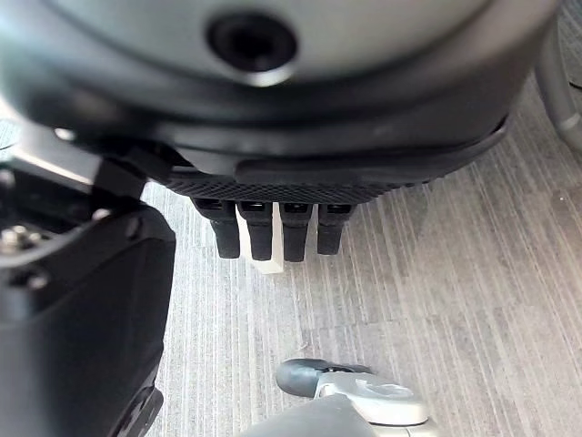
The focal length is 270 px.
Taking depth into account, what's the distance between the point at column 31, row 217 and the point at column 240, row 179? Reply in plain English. The actual distance between the point at column 31, row 217 and the point at column 240, row 179 is close to 4.8 centimetres.
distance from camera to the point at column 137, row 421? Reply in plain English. The z-distance from the camera to the point at column 137, row 421 is 10.2 centimetres.
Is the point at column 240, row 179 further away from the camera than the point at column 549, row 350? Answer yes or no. No.
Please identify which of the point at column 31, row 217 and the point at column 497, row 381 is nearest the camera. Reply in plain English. Looking at the point at column 31, row 217 and the point at column 497, row 381, the camera sits closer to the point at column 31, row 217.
